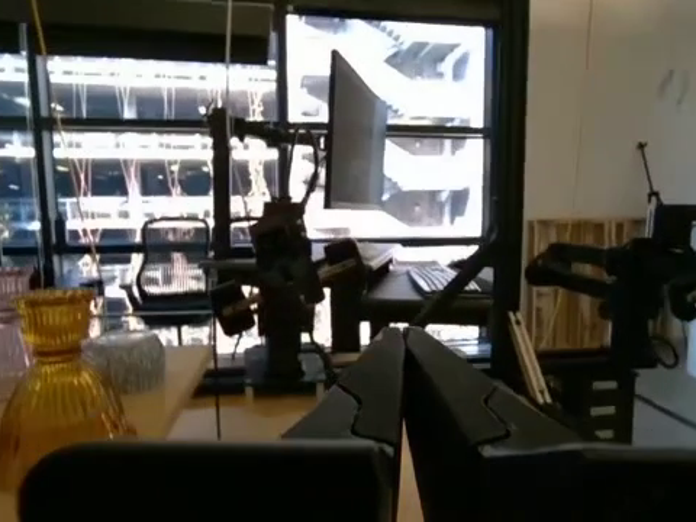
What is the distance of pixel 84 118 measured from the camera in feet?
10.697

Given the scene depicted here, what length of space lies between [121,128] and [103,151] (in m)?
0.203

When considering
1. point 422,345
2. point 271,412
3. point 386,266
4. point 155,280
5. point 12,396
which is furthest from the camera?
point 155,280

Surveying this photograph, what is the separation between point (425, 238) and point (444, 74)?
1.272 meters

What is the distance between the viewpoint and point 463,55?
3.602 meters

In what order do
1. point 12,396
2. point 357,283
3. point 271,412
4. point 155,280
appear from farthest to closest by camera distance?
point 155,280 → point 357,283 → point 271,412 → point 12,396

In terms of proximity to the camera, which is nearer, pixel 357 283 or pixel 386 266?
pixel 357 283

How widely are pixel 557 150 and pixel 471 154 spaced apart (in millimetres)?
651

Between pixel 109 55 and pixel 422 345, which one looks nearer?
pixel 422 345

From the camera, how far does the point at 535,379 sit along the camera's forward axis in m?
0.708

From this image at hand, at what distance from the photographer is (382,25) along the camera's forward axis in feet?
11.486

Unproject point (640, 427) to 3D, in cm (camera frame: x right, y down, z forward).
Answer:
(159.5, 90.7, 250.5)

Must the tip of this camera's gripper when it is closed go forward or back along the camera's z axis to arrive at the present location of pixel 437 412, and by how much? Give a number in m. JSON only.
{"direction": "back", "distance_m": 0.036}

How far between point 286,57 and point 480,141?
5.352 ft

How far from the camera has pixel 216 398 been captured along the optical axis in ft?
2.358

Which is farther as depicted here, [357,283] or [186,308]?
[186,308]

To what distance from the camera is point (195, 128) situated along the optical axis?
3370 mm

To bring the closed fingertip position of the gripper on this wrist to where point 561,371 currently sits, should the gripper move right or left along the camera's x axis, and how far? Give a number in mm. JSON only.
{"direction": "right", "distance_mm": 359}

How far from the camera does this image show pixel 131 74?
327.7 centimetres

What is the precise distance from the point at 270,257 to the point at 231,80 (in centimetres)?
314.8

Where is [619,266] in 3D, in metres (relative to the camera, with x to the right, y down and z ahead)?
(0.492, 0.009, 0.837)

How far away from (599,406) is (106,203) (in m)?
3.368

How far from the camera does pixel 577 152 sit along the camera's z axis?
3366 millimetres

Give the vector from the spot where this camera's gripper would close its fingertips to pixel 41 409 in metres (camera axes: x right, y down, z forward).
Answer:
(-0.167, 0.055, 0.128)

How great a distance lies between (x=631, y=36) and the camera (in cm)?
321.8

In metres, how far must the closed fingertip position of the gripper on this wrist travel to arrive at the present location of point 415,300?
1.021

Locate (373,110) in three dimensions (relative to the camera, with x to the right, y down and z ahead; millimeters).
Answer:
(76, -448, 1406)
